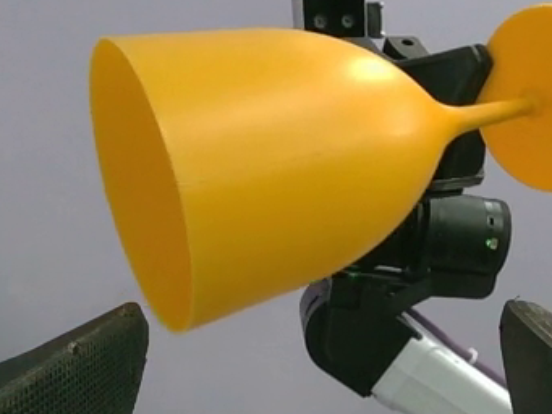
Q1. Find the depth of the surface at (415,33).
A1. 71.9 cm.

Q2. Find the depth of the surface at (62,162).
A2. 76.9 cm.

Q3. Find the depth of the surface at (196,88).
A3. 15.0 cm.

Q4. Find the depth of the surface at (277,372).
A4. 76.9 cm.

Q5. Find the depth of the surface at (81,322).
A5. 77.7 cm.

Q6. Find the depth of the surface at (232,238).
A6. 14.9 cm.

Q7. So is the surface at (148,54) further from the camera than 20 cm, would you say?
A7. No.

Q8. Measure the straight-line distance from the surface at (232,238) to the surface at (196,88).
A8. 3.5 cm.

